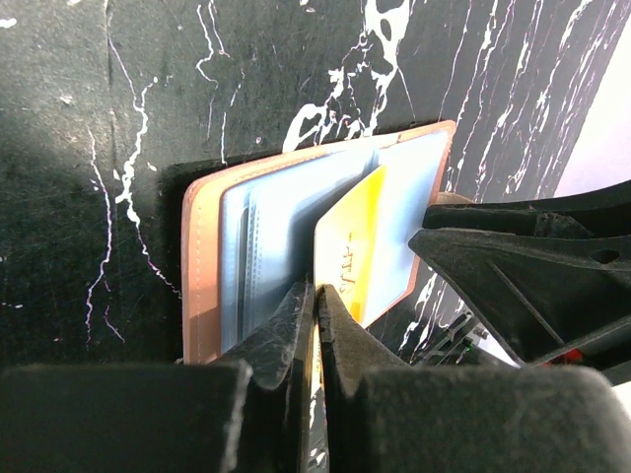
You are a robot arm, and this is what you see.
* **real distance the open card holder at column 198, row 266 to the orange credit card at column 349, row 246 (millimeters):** 65
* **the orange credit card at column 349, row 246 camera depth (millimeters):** 161
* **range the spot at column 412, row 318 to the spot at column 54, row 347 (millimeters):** 245
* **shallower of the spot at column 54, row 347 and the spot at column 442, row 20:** spot at column 54, row 347
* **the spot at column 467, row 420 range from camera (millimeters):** 31
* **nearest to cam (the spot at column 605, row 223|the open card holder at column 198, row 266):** open card holder at column 198, row 266
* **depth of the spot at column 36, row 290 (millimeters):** 91
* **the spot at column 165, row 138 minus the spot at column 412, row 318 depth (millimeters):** -204
